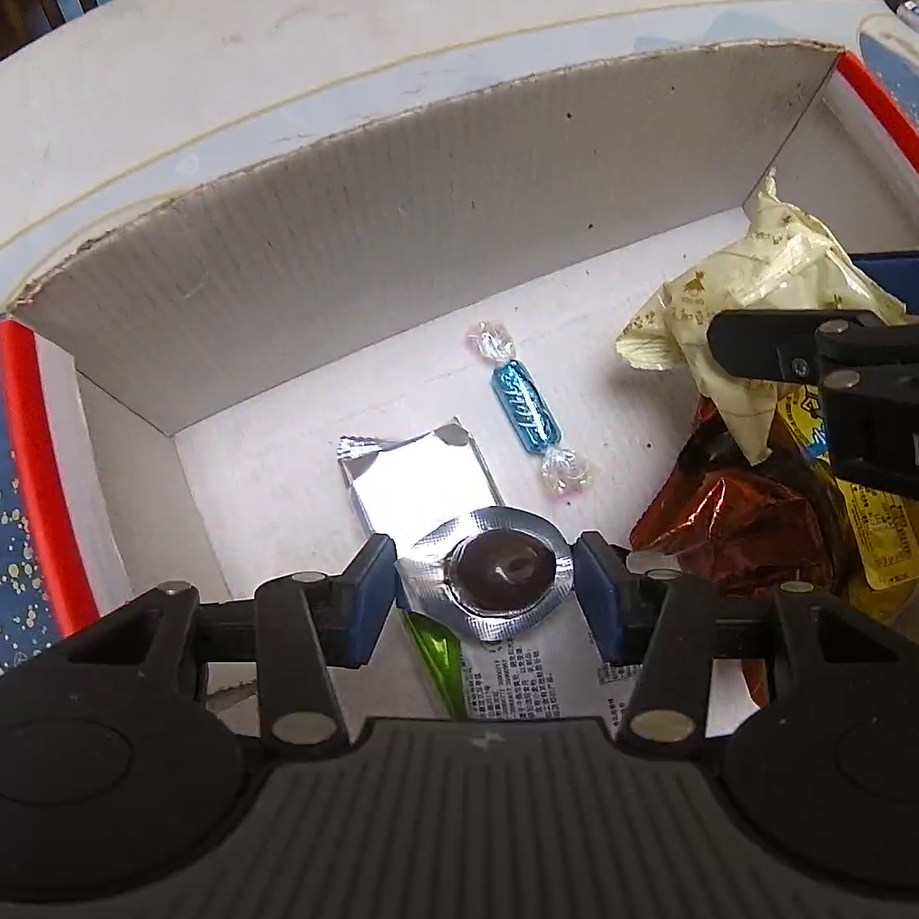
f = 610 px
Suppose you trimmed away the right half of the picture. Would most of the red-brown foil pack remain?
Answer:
no
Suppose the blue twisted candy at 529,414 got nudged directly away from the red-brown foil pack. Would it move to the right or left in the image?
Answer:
left
